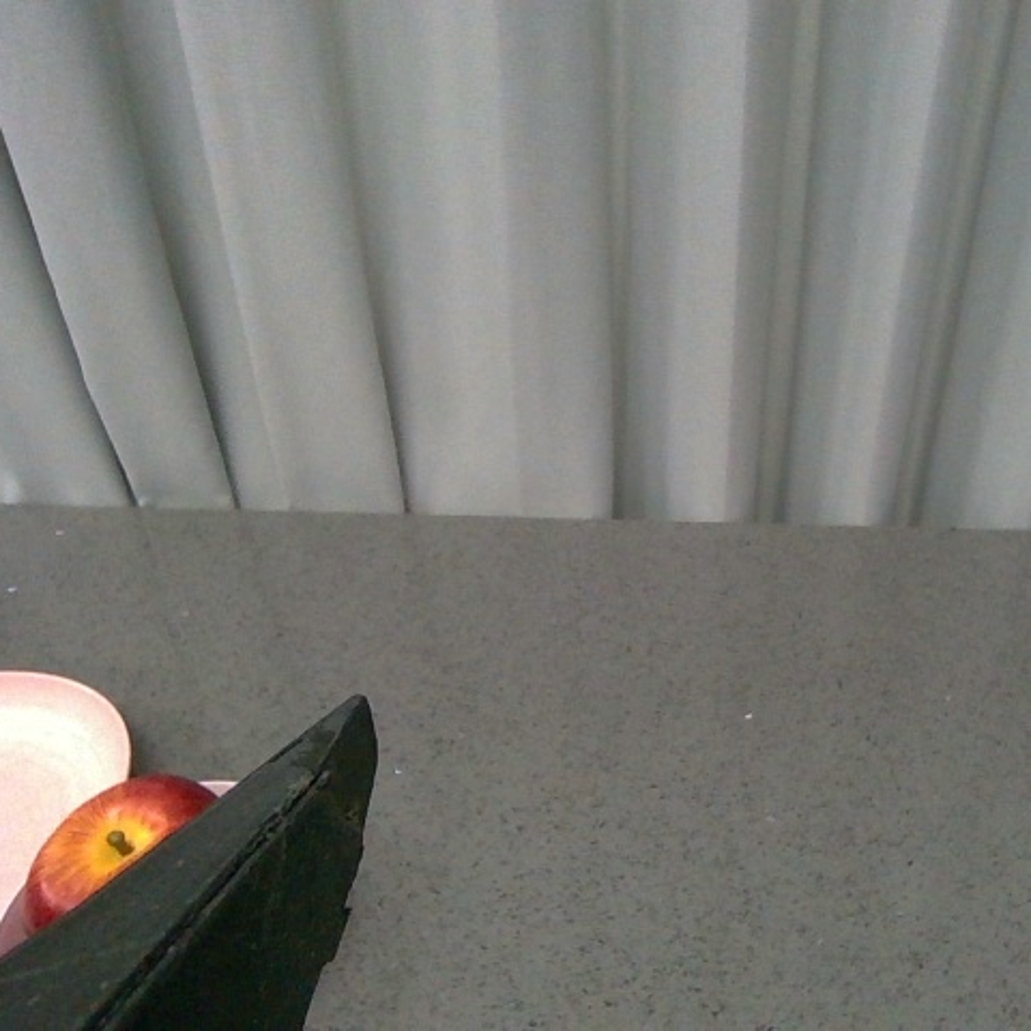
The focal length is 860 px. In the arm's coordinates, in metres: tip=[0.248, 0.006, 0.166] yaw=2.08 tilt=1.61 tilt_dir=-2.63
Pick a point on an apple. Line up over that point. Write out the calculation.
Apple: pixel (110, 845)
Going straight down, the gripper lands: below the picture
Error right in the picture ≈ -0.202 m
Error up in the picture ≈ 0.135 m
Picture right, in the arm's axes = (cos(yaw), sin(yaw)) = (cos(2.08), sin(2.08)) = (-0.487, 0.873)
Picture up, in the arm's axes = (-sin(yaw), cos(yaw)) = (-0.873, -0.487)
Move = error right * picture right + error up * picture up = -0.202 * (-0.487, 0.873) + 0.135 * (-0.873, -0.487) = (-0.019, -0.242) m
Target = tip + move = (0.248, 0.006) + (-0.019, -0.242) = (0.229, -0.236) m
Length of the move = sqrt((-0.019)^2 + (-0.242)^2) = 0.243 m
Already lined up (within 0.02 m)? 0.243 >= 0.02, so no
